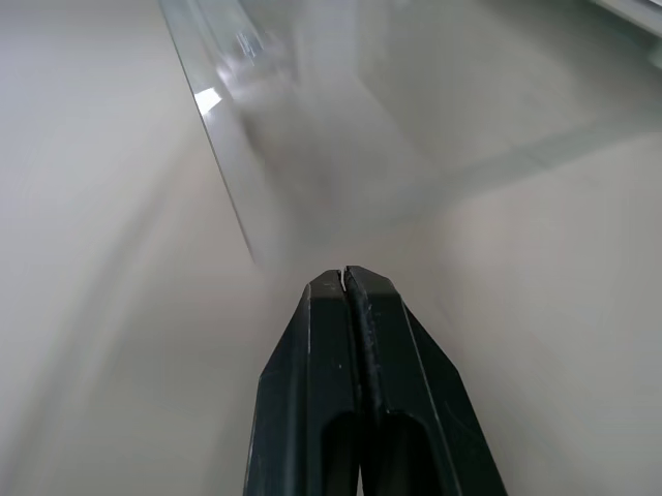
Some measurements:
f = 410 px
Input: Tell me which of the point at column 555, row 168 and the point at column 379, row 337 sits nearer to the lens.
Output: The point at column 379, row 337
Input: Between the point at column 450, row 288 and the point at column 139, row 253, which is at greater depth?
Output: The point at column 139, row 253
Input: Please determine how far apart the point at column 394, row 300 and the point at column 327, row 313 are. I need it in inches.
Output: Approximately 0.5 inches
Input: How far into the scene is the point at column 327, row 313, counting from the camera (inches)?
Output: Approximately 2.8 inches
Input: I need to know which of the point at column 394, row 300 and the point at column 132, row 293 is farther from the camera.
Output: The point at column 132, row 293
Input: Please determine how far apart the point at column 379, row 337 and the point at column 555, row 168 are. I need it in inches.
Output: Approximately 3.9 inches
